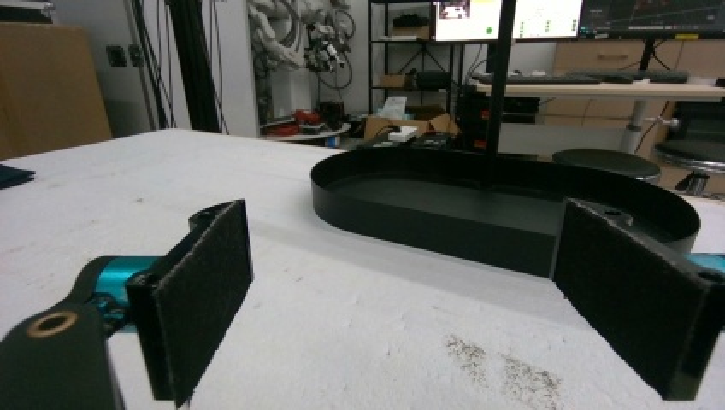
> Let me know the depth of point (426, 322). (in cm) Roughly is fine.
roughly 20 cm
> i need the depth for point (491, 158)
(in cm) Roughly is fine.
roughly 36 cm
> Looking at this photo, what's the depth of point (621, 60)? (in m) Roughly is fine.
roughly 2.04 m
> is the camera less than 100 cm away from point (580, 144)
no
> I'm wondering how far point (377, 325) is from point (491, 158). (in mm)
roughly 233 mm
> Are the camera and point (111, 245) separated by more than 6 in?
yes
